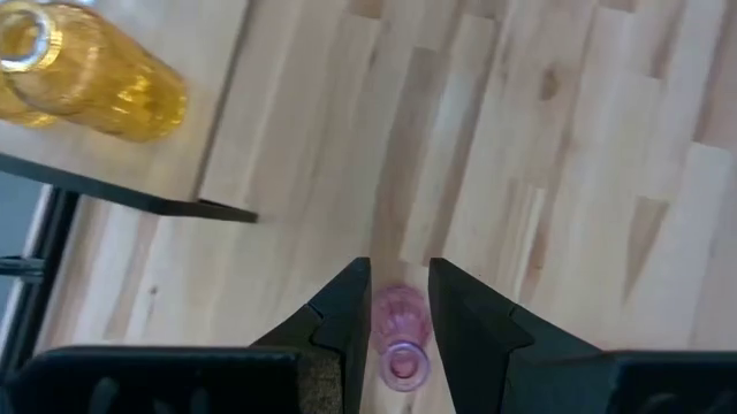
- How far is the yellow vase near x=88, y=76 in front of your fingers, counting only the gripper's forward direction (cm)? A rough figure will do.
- 10 cm.
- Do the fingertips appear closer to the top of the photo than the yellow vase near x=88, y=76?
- No.
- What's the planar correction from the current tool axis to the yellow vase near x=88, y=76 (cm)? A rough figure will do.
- Left by 15 cm / up by 6 cm.
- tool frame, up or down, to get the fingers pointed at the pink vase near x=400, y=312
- Down.
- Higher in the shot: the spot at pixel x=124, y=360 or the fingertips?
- The fingertips.
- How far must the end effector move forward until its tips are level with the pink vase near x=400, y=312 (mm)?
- 219 mm.
